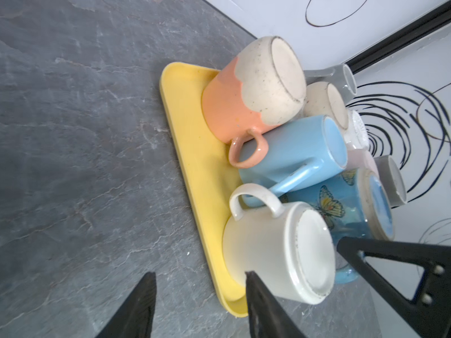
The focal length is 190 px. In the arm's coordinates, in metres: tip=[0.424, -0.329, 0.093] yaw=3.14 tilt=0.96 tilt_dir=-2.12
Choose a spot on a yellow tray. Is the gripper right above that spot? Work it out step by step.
Yellow tray: at (211, 177)
Spot straight below the gripper: (138, 263)
Error right in the image ≈ 0.078 m
Error up in the image ≈ 0.081 m
Image right, in the arm's axes = (cos(yaw), sin(yaw)) = (cos(3.14), sin(3.14)) = (-1.000, 0.002)
Image up, in the arm's axes = (-sin(yaw), cos(yaw)) = (-0.002, -1.000)
Move = error right × image right + error up × image up = 0.078 × (-1.000, 0.002) + 0.081 × (-0.002, -1.000) = (-0.078, -0.081) m
Goal = tip + move = (0.424, -0.329) + (-0.078, -0.081) = (0.346, -0.410) m
Length of the move = √((-0.078)² + (-0.081)²) = 0.112 m
Lined up (within 0.02 m)? 0.112 ≥ 0.02, so no
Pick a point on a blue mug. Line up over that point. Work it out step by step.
Blue mug: at (307, 154)
Spot straight below the gripper: (138, 263)
Error right in the image ≈ 0.130 m
Error up in the image ≈ 0.092 m
Image right, in the arm's axes = (cos(yaw), sin(yaw)) = (cos(3.14), sin(3.14)) = (-1.000, 0.002)
Image up, in the arm's axes = (-sin(yaw), cos(yaw)) = (-0.002, -1.000)
Move = error right × image right + error up × image up = 0.130 × (-1.000, 0.002) + 0.092 × (-0.002, -1.000) = (-0.130, -0.092) m
Goal = tip + move = (0.424, -0.329) + (-0.130, -0.092) = (0.294, -0.421) m
Length of the move = √((-0.130)² + (-0.092)²) = 0.159 m
Lined up before moving (within 0.02 m)? 0.159 ≥ 0.02, so no
